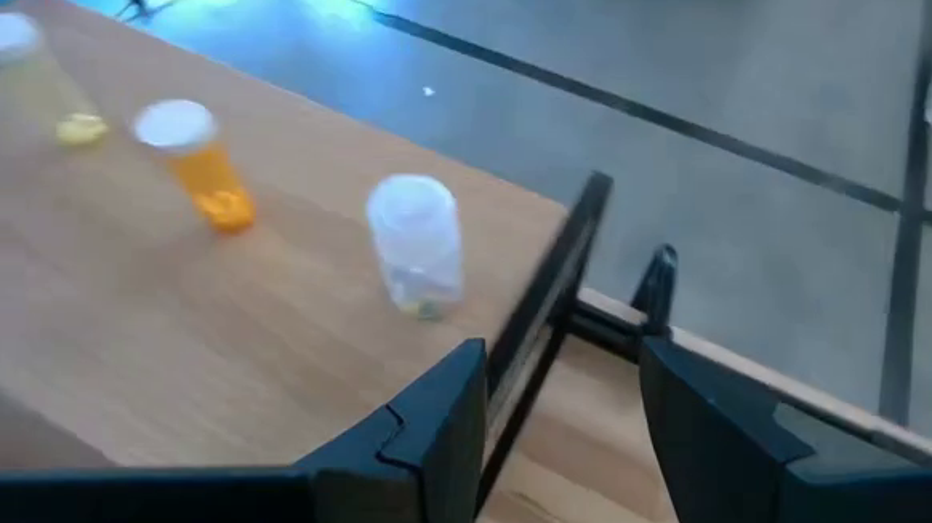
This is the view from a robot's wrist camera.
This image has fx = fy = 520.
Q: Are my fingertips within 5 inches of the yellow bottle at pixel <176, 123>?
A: No
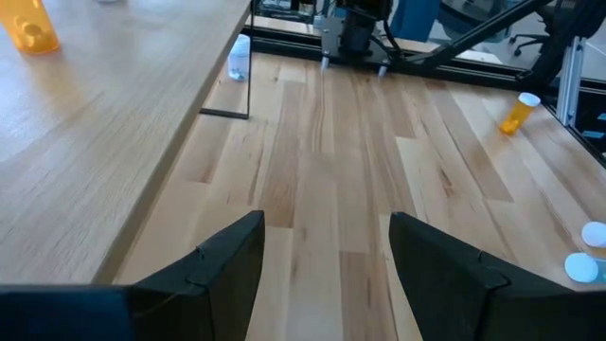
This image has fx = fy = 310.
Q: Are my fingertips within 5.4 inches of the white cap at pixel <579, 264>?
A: No
